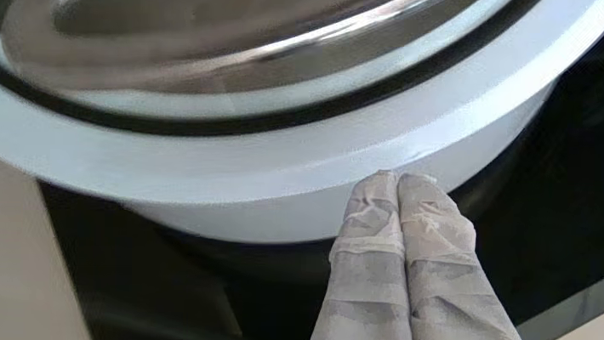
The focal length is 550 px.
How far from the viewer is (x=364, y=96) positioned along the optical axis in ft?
0.591

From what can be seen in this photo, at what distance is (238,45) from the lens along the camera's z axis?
0.133 metres

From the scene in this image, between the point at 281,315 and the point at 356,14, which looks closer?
the point at 356,14

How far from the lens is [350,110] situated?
17.9 cm

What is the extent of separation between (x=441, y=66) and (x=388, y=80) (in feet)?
0.059

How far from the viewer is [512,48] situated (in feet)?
0.579

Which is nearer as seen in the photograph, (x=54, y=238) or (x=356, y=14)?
(x=356, y=14)

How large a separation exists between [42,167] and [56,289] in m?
0.134

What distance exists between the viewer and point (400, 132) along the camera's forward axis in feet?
0.572

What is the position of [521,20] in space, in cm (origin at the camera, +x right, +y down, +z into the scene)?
(7.1, -4.8, 17.9)

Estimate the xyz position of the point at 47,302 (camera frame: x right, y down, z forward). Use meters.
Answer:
(-0.136, 0.072, 0.303)

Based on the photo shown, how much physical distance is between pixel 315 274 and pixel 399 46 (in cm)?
14.0

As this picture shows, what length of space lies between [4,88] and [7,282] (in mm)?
148

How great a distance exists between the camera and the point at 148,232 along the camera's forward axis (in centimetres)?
30.8

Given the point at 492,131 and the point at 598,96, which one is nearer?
the point at 492,131

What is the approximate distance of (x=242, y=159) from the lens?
18.0cm

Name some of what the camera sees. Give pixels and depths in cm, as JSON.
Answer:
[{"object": "pot wall", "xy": [230, 221], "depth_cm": 26.1}]

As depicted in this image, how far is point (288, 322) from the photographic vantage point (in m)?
0.277
